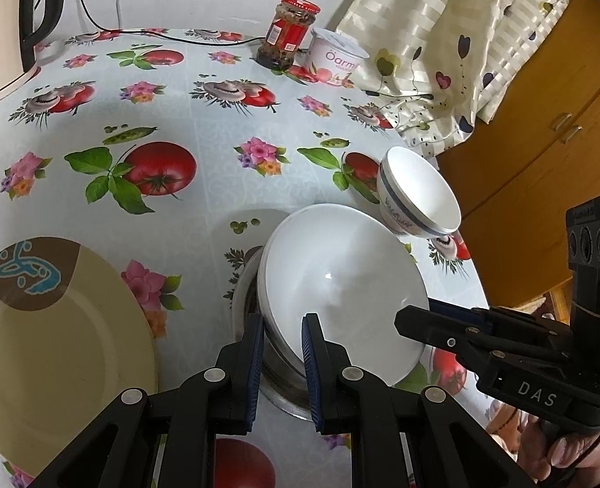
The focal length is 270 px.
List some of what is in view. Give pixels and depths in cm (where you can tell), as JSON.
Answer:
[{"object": "wooden cabinet", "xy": [548, 133]}, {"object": "large white bowl", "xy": [339, 283], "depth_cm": 18.5}, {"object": "steel bowl", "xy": [282, 377], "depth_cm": 13.8}, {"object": "red-lidded jar", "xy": [288, 31], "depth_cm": 33.0}, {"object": "yogurt tub", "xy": [337, 60], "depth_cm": 39.4}, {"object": "patterned curtain", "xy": [437, 35]}]

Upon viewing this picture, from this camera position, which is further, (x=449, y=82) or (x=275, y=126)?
(x=449, y=82)

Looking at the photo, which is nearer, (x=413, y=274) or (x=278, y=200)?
(x=413, y=274)

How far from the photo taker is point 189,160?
8.92 inches

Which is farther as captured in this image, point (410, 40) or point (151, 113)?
point (410, 40)

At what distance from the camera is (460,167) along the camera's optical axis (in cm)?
90.6

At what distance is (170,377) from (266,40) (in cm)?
47.0

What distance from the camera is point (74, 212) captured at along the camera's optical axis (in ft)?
0.516

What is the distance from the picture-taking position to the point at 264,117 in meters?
0.305

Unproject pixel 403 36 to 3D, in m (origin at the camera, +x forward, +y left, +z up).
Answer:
(0.459, -0.247, 0.477)

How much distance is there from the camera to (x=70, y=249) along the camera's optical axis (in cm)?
11.9

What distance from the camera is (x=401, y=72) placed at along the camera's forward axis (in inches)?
20.97

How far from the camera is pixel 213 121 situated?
266 millimetres

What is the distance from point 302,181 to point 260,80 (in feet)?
0.692

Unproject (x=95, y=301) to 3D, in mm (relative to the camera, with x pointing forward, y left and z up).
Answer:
(119, 114, -32)

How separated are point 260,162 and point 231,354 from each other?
211 mm

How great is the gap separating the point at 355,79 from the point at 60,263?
692 millimetres

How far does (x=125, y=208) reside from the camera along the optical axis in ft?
0.589
